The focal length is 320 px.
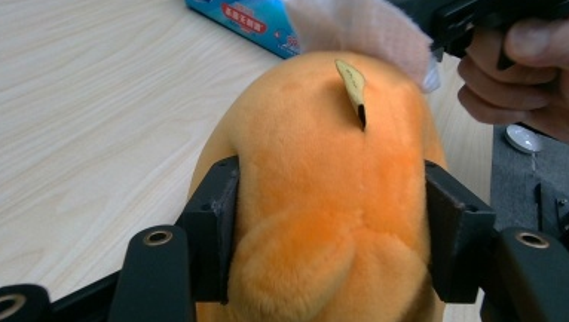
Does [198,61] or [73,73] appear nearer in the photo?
[73,73]

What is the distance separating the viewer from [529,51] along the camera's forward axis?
128mm

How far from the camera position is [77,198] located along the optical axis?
19.7 centimetres

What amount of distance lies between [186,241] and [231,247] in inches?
0.63

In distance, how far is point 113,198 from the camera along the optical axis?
0.20 meters

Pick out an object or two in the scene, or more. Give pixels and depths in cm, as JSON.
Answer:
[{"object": "plush", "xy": [329, 202], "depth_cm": 7.4}, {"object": "wipe", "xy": [351, 20], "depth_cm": 10.9}, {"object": "small yellow tag", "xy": [354, 83], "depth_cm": 7.8}]

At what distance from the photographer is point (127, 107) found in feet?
0.83

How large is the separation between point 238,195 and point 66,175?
0.17 meters

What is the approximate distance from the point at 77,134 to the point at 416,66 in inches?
8.88

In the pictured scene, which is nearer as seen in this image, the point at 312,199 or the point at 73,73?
the point at 312,199

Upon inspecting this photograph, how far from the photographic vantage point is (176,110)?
26.2 centimetres

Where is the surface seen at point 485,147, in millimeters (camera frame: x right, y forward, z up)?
(194, 304, 13)

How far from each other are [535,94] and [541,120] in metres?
0.03

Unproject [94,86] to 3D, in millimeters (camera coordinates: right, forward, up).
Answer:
(-155, 264, 61)

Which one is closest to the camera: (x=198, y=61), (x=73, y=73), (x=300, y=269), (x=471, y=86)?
(x=300, y=269)

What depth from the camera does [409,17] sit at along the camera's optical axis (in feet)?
0.35

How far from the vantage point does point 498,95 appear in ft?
0.58

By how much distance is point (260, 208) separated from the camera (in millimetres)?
78
